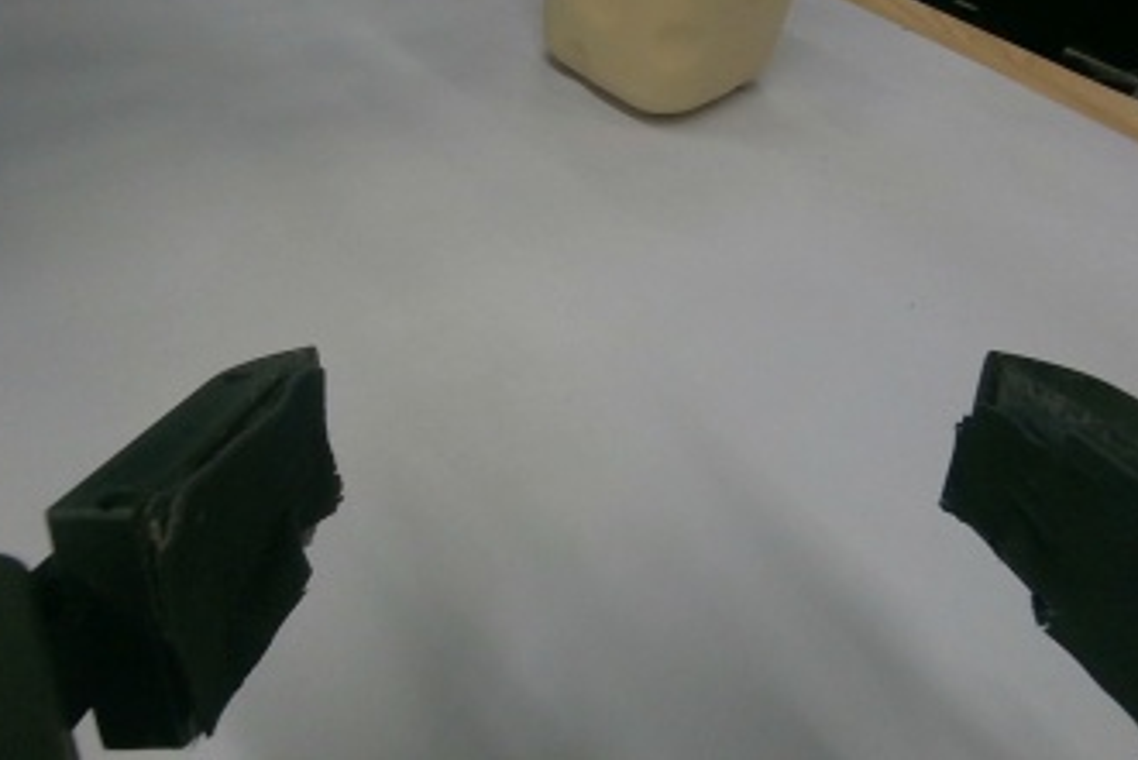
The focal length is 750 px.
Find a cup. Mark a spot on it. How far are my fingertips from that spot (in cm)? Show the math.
Where the fingertips would meet: pixel (625, 390), depth ≈ 11.2 cm
Cup: pixel (672, 1), depth ≈ 26.6 cm
Ahead = object depth - fingertip depth = 26.6 - 11.2 = 15.4 cm
Right of the fingertips ≈ 2.9 cm
Down from the fingertips ≈ -13.0 cm
Straight-line distance = √(ahead² + right² + down²) = √(15.4² + 2.9² + (-13.0)²) = 20.4 cm
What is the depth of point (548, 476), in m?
0.191
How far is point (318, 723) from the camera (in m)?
0.148
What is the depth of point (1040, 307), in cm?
25.5
